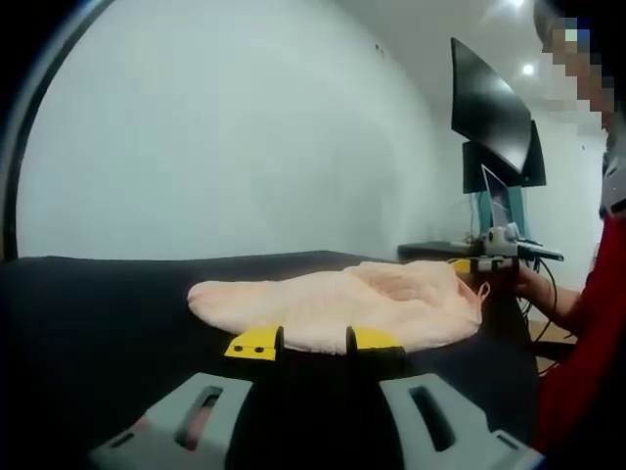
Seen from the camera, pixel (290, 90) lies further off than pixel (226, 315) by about 18.5 in.
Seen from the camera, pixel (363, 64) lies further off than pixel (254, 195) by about 12.5 in.
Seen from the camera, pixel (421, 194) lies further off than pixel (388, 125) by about 14.6 in.
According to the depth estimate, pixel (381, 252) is 45.0 in from the camera.
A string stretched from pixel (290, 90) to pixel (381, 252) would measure 37.0 in.
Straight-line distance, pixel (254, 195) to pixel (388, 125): 38.9 in.
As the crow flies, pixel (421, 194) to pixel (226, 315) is 64.7 in.
